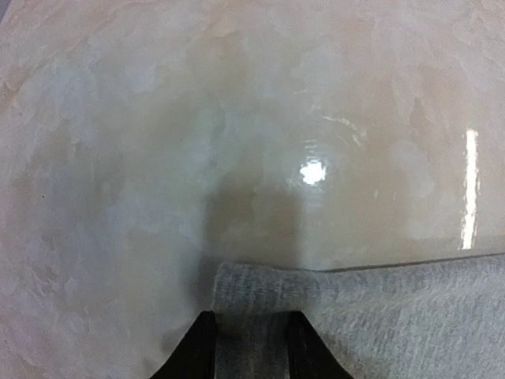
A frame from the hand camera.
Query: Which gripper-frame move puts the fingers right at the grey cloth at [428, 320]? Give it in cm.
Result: right by 7.6, down by 0.2, back by 0.6
